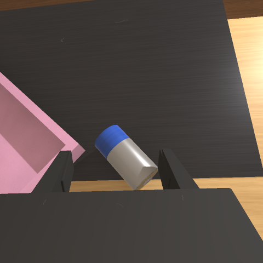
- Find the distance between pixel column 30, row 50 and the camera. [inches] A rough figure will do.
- 10 inches
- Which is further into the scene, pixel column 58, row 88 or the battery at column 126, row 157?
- Pixel column 58, row 88
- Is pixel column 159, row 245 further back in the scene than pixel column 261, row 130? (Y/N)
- N
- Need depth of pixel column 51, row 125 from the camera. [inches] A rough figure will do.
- 7 inches
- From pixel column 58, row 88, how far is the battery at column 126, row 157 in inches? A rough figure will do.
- 4 inches
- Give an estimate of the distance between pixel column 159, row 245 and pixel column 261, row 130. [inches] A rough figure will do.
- 6 inches
